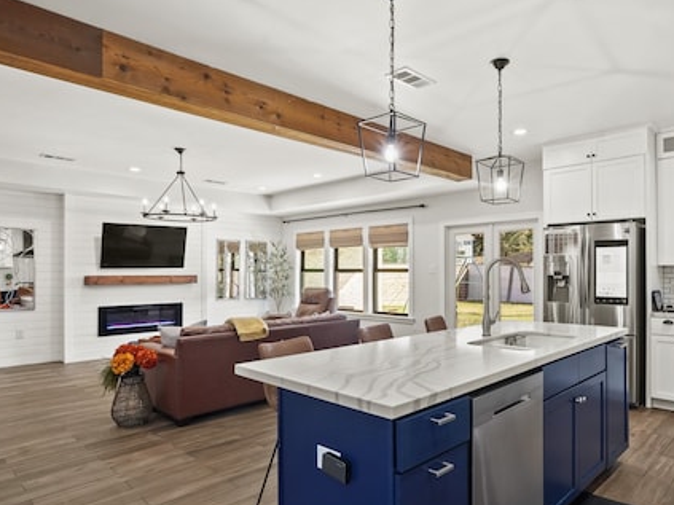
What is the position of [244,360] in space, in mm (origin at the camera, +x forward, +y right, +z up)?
(4704, -852, -1033)

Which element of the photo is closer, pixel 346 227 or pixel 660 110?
pixel 660 110

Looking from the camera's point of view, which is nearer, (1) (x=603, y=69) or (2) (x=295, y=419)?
(2) (x=295, y=419)

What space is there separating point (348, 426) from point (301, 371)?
393 millimetres

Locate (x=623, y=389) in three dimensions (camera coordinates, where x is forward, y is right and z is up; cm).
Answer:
(307, 195, -93)

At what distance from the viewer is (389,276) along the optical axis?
8.08 metres

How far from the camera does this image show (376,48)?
3.07 m

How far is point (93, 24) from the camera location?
2984 mm

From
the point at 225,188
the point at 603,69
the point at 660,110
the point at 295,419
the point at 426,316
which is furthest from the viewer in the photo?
the point at 225,188

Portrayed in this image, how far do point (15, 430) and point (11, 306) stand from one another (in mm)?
3483

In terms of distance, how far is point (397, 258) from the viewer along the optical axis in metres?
7.94

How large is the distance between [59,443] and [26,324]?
4.04 meters

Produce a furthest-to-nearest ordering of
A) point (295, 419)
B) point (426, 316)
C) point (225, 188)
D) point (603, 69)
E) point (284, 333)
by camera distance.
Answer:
point (225, 188) → point (426, 316) → point (284, 333) → point (603, 69) → point (295, 419)

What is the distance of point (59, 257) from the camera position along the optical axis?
759 cm

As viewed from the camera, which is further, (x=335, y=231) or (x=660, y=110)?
(x=335, y=231)

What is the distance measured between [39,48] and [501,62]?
272cm

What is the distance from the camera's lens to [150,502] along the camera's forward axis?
9.63 feet

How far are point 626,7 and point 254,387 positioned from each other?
13.7ft

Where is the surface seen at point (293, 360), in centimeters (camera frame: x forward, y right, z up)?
(223, -18, -50)

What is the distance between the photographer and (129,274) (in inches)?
315

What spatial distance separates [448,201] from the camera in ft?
23.1

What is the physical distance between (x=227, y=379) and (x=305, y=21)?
314cm

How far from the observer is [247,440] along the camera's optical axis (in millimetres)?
3898
